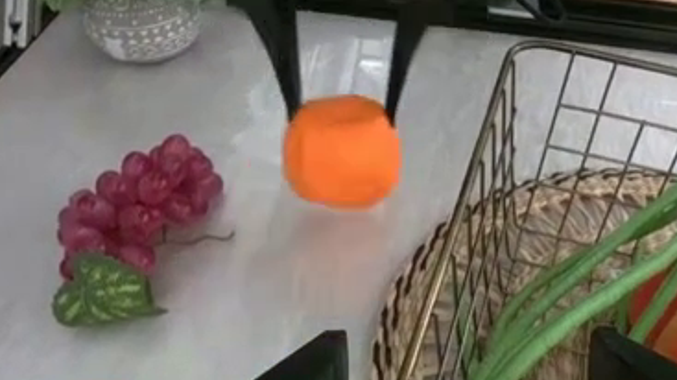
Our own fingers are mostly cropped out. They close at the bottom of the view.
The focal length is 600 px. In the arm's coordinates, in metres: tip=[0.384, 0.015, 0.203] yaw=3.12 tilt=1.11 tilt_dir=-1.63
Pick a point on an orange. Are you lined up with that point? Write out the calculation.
Orange: pixel (340, 137)
Going straight down, the gripper lands: below the picture
Error right in the picture ≈ -0.051 m
Error up in the picture ≈ 0.246 m
Picture right, in the arm's axes = (cos(yaw), sin(yaw)) = (cos(3.12), sin(3.12)) = (-1.000, 0.022)
Picture up, in the arm's axes = (-sin(yaw), cos(yaw)) = (-0.022, -1.000)
Move = error right × picture right + error up × picture up = -0.051 × (-1.000, 0.022) + 0.246 × (-0.022, -1.000) = (0.046, -0.247) m
Goal = tip + move = (0.384, 0.015) + (0.046, -0.247) = (0.430, -0.232) m
Length of the move = √(0.046² + (-0.247)²) = 0.251 m
Lined up (within 0.02 m)? 0.251 ≥ 0.02, so no
